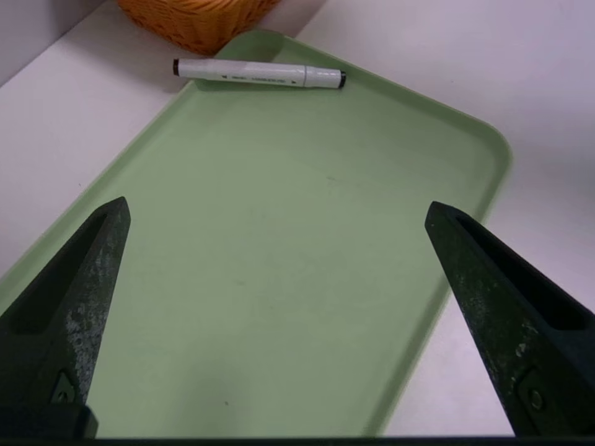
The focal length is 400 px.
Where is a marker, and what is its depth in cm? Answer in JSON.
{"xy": [259, 73], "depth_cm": 34.6}
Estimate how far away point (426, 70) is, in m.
0.366
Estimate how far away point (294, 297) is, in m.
0.280
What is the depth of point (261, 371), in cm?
26.0
